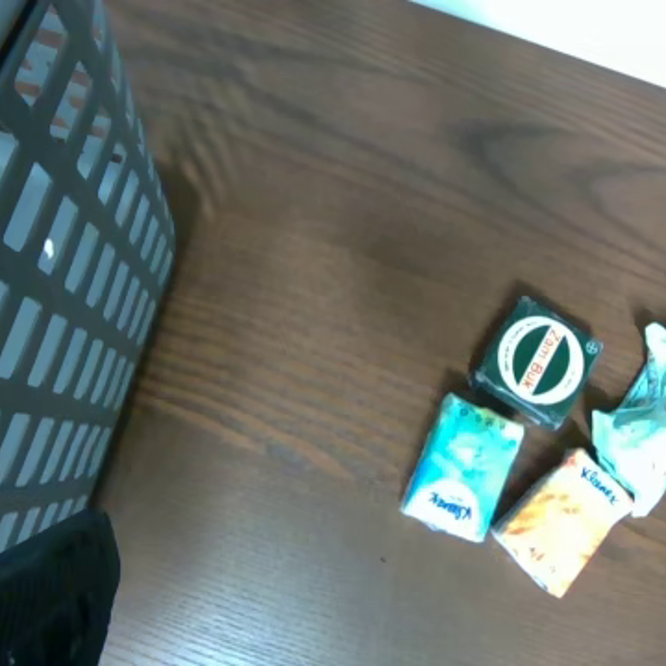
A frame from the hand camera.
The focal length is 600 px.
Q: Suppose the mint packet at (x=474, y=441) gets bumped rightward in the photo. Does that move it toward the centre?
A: no
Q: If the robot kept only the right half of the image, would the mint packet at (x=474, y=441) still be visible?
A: yes
